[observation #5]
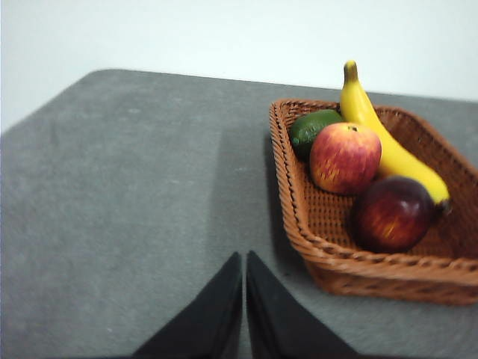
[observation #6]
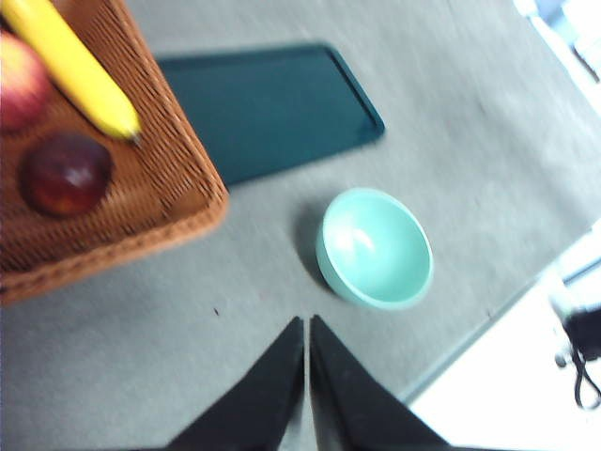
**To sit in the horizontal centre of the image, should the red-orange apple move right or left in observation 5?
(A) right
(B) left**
(B)

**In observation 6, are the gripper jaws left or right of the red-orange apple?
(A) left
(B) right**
(B)

